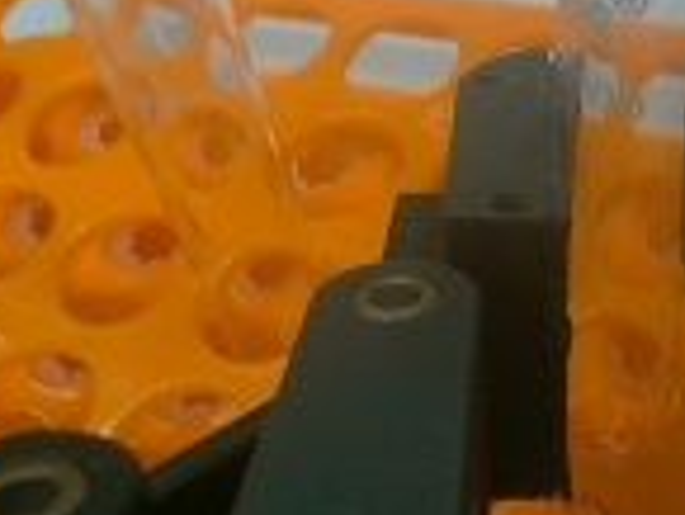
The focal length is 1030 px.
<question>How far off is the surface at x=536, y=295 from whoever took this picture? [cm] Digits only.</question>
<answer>7.6</answer>
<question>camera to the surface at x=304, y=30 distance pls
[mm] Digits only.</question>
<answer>175</answer>
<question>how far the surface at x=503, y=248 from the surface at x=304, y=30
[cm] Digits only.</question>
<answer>10.8</answer>
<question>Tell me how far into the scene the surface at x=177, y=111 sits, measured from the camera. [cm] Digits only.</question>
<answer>11.4</answer>
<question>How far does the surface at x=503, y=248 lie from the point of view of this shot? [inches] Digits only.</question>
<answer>2.9</answer>
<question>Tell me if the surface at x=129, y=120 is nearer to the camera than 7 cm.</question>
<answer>no</answer>
